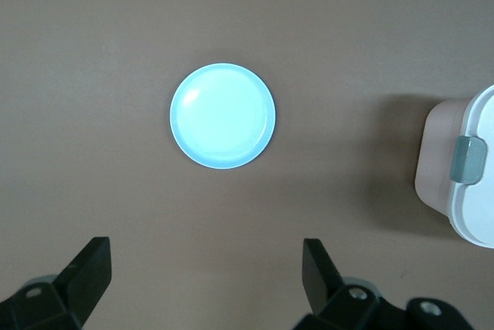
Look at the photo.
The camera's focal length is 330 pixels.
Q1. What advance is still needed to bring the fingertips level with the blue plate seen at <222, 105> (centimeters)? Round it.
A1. Estimated 43 centimeters.

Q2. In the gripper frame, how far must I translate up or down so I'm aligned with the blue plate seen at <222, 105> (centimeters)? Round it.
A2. The gripper should go 8 centimeters up.

